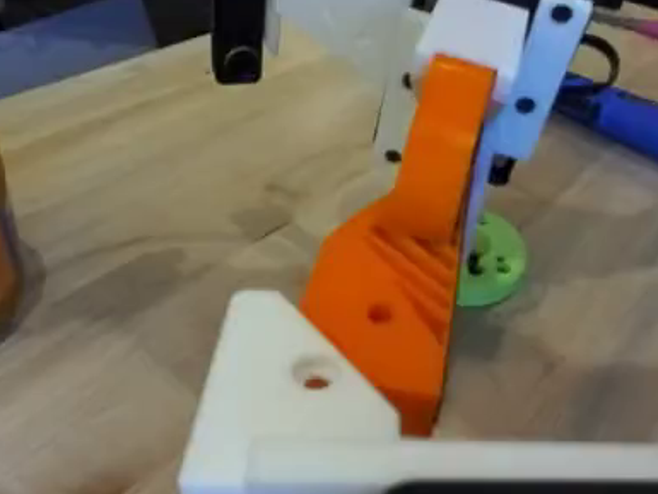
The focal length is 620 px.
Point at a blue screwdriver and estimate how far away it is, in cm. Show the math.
Pixel: (638, 122)
Edges: (637, 149), (653, 100)
Apparent size = √((653 - 637)² + (149 - 100)²) = 52 px
Physical size ≈ 4.5 cm
Distance from the camera = focal length · physical size / apparent size = 620 · 4.5 / 52 = 53.7 cm
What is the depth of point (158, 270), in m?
0.41
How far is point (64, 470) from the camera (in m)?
0.29
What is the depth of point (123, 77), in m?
0.62
